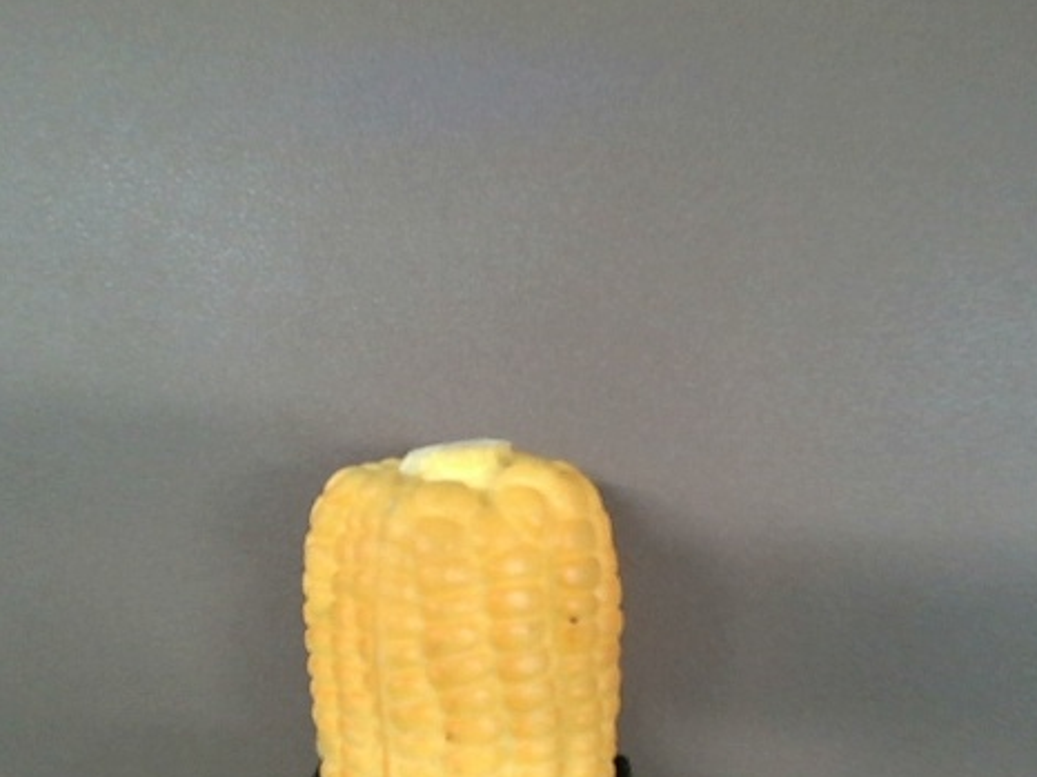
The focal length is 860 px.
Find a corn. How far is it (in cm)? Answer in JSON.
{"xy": [459, 559], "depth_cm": 12.4}
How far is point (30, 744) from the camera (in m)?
0.169
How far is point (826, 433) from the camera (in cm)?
15.6
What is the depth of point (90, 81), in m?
0.156
